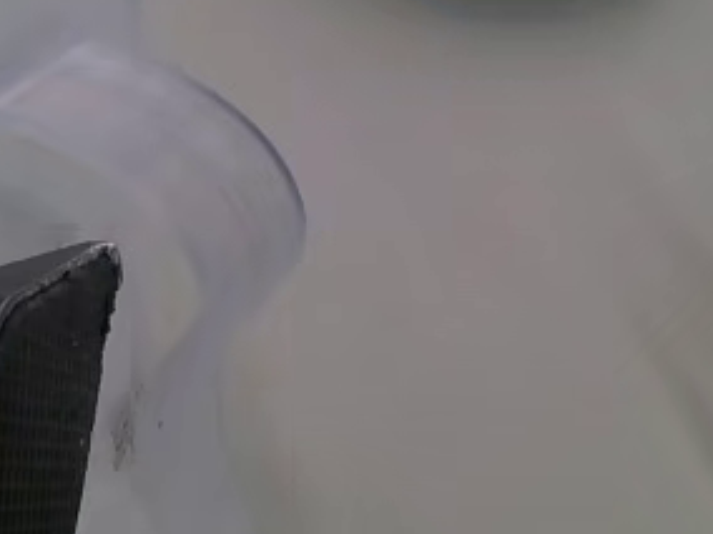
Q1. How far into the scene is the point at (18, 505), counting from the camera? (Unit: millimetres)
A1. 70 millimetres

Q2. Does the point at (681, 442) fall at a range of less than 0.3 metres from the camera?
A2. yep

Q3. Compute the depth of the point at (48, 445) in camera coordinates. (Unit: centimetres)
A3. 7.7 centimetres

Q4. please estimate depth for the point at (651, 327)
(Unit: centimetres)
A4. 23.8 centimetres

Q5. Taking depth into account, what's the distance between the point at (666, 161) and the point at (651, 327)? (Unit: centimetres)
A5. 6.6 centimetres

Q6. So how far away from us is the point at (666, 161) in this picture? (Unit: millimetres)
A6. 284 millimetres

